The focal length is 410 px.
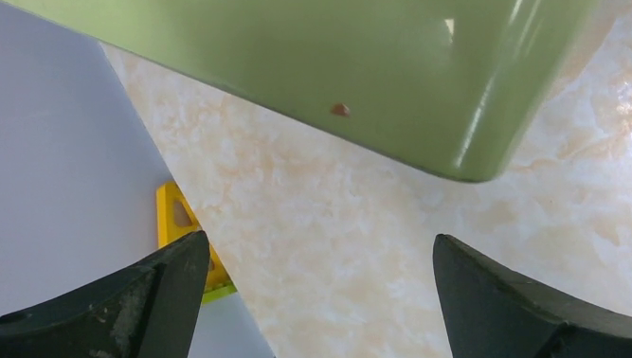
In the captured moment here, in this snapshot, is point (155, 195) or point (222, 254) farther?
point (155, 195)

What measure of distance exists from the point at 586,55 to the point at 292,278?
26.3 centimetres

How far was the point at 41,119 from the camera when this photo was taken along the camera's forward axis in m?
0.388

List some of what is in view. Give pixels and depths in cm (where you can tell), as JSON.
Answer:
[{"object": "olive-green drawer box", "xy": [335, 41]}, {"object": "bare desk", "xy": [345, 277], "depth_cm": 32.4}]

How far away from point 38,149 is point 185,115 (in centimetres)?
14.6

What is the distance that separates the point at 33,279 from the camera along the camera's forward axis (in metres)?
0.335

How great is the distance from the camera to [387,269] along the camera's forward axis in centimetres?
30.0

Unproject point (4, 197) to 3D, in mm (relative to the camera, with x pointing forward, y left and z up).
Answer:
(341, 263, -16)

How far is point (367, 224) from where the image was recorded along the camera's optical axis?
297 millimetres

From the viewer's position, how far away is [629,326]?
69mm

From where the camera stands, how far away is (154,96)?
0.372 metres

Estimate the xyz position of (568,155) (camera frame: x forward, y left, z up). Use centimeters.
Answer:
(21.6, -13.4, 1.2)

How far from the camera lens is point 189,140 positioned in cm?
36.7

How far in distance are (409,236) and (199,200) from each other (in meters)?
0.205

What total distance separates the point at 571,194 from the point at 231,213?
0.262 metres

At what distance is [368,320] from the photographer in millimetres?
325

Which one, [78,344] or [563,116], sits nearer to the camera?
[78,344]

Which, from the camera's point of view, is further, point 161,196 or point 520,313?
point 161,196
